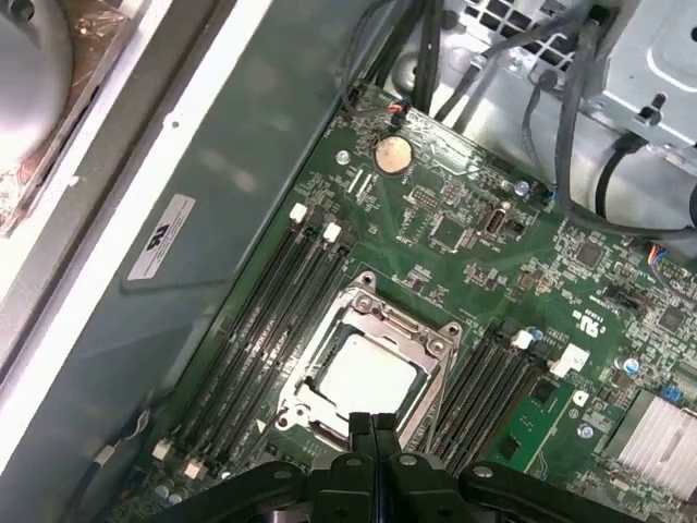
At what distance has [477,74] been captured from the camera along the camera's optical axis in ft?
0.83

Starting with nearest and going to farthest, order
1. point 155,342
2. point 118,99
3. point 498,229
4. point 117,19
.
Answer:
point 118,99, point 155,342, point 498,229, point 117,19

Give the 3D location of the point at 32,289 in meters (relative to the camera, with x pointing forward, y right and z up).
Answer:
(0.094, -0.069, -0.005)

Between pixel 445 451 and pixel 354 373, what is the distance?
0.07m

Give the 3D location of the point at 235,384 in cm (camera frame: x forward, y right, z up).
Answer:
(24.4, -6.2, -6.6)

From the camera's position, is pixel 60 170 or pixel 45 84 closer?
pixel 45 84

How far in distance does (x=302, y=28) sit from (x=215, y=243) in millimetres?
90

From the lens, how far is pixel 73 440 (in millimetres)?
160

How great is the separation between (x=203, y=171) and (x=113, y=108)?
42mm

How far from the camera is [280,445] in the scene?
244 millimetres

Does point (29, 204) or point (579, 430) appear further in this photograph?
point (29, 204)

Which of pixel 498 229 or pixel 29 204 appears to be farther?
pixel 29 204

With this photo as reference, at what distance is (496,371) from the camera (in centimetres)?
23.8

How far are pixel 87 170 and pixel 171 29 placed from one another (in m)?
0.04

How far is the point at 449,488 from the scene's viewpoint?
0.314ft

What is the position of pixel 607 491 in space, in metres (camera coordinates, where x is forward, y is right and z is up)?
(0.240, 0.147, -0.127)

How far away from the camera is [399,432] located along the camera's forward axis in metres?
0.24

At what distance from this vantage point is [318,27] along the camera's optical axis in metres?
0.15

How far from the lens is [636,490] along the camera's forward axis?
240 mm

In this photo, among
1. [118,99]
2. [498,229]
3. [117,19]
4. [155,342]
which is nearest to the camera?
[118,99]

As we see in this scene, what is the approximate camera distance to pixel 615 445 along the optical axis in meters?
0.23

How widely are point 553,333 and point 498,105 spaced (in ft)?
0.45

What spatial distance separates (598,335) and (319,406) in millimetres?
160
